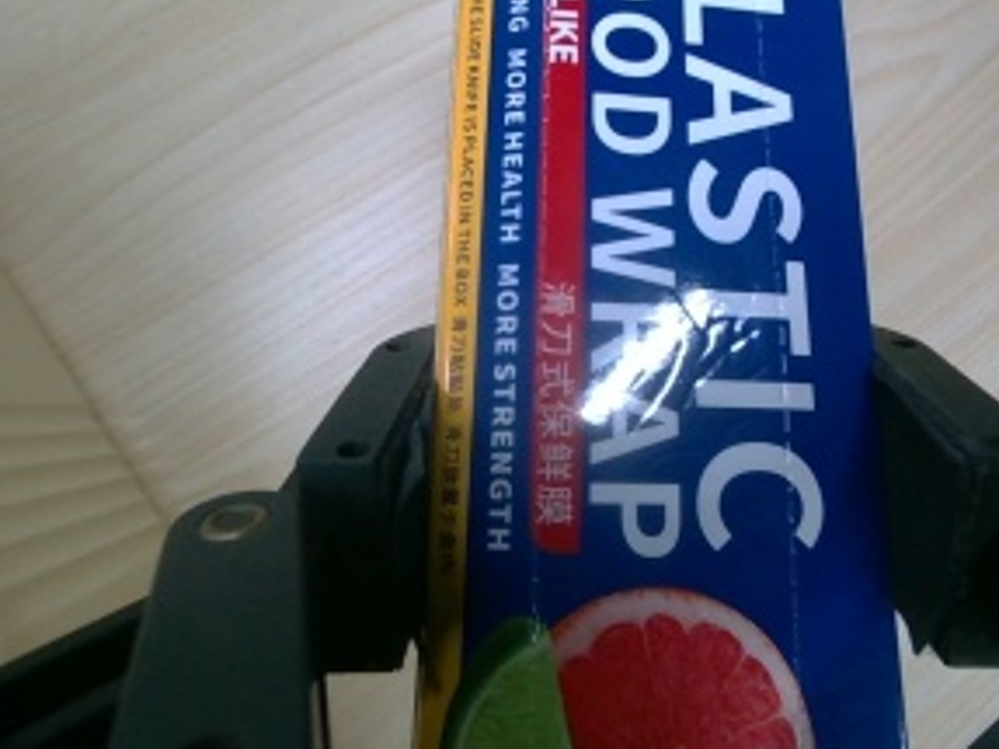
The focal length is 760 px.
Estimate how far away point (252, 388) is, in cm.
26.9
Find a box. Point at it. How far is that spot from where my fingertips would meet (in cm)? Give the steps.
Where the fingertips would meet: pixel (635, 381), depth: about 11.4 cm
Box: pixel (659, 614), depth: about 8.1 cm
Forward = object depth - fingertip depth = 8.1 - 11.4 = -3.3 cm
Right of the fingertips: about 0.0 cm
Down from the fingertips: about 2.3 cm
Straight-line distance = sqrt(forward^2 + right^2 + down^2) = sqrt((-3.3)^2 + 0.0^2 + 2.3^2) = 4.0 cm
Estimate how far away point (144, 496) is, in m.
0.25
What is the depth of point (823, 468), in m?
0.09
